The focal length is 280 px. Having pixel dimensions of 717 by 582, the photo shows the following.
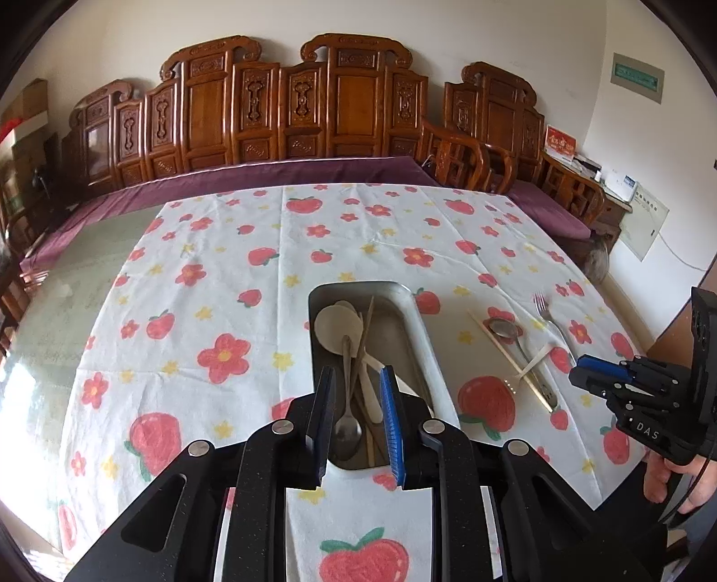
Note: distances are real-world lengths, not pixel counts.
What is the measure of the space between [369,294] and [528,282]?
33.1 cm

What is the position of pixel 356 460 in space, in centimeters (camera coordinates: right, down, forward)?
(-0.2, 16.3, 23.1)

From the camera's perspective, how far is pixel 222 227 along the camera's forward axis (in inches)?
19.87

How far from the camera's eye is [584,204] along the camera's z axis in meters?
1.051

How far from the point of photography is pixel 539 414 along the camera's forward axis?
0.270 meters

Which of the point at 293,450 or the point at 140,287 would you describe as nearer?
the point at 293,450

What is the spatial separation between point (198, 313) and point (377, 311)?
0.821 feet

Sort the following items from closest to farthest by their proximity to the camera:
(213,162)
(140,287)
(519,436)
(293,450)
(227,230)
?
(293,450), (519,436), (140,287), (227,230), (213,162)

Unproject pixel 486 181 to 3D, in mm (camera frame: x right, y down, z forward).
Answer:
(499, -433, 945)

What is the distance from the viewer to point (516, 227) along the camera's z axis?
0.626 metres

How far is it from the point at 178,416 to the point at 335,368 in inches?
7.60

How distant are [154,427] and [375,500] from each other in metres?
0.250

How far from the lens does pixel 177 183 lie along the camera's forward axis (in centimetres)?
96.5

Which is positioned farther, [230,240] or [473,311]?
[230,240]

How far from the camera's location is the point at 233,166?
3.524ft

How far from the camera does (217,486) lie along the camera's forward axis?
5.8 centimetres

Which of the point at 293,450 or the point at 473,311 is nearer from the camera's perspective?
the point at 293,450

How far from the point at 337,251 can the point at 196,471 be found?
0.429 m

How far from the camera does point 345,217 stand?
554 millimetres

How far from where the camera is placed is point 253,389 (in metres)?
0.276

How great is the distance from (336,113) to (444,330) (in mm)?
1167

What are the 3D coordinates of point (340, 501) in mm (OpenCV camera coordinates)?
(-16, 192, 200)

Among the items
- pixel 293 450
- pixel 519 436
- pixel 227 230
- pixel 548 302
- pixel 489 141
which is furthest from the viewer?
pixel 489 141
